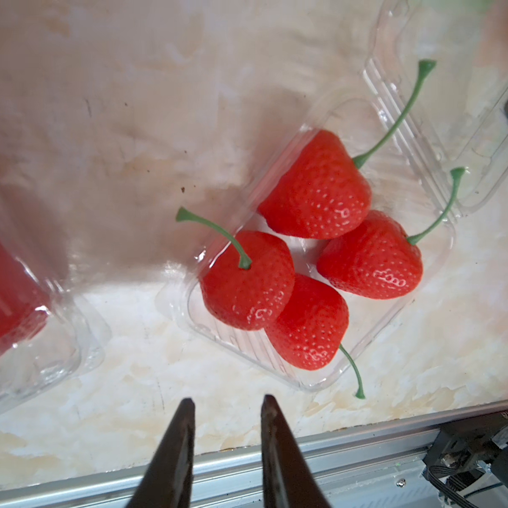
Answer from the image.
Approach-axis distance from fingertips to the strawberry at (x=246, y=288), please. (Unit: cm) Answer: 3.4 cm
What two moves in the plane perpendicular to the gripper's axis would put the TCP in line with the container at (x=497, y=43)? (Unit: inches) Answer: Right by 5.0 in, up by 4.3 in
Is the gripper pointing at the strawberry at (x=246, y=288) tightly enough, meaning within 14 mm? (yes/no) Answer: No
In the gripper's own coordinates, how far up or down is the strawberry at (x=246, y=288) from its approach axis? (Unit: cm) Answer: Up by 2.3 cm
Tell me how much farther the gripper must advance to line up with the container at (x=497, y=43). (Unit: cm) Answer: 9.4 cm
